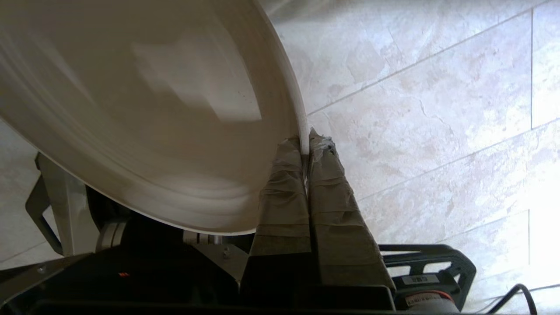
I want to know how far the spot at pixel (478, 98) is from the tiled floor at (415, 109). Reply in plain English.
The real-world distance between the spot at pixel (478, 98) and the tiled floor at (415, 109) is approximately 16 cm.
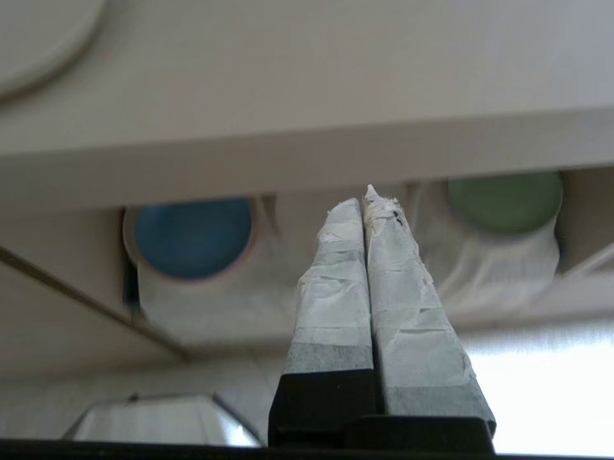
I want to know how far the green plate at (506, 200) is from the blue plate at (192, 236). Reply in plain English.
The real-world distance between the green plate at (506, 200) and the blue plate at (192, 236) is approximately 53 cm.
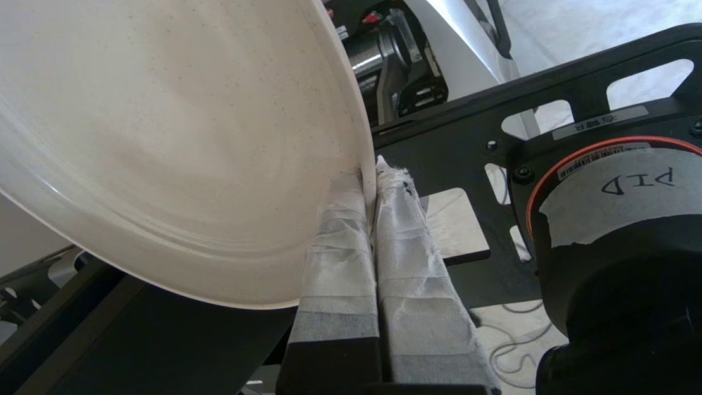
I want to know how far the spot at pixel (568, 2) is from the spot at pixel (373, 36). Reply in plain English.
The real-world distance between the spot at pixel (568, 2) and the spot at pixel (373, 36) is approximately 46 cm.
